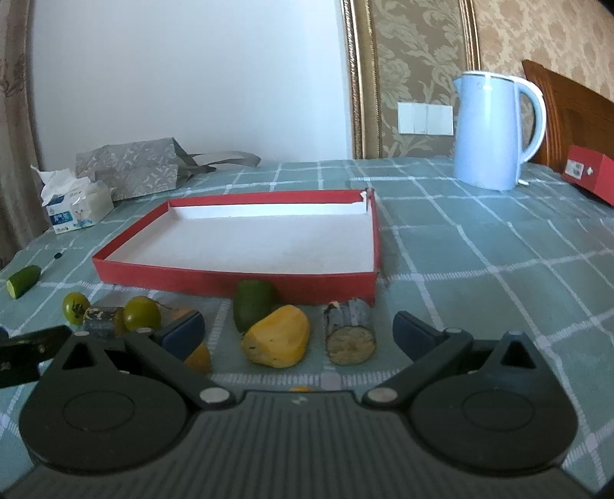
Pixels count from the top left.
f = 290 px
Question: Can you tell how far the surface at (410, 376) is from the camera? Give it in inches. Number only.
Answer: 2.5

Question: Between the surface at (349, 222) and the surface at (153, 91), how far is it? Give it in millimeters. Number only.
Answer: 787

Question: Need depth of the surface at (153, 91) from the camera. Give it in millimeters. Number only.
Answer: 726

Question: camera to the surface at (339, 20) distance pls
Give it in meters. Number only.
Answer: 0.598

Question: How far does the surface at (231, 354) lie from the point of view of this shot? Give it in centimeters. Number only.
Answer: 19.6

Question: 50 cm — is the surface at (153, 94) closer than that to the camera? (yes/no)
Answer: No.

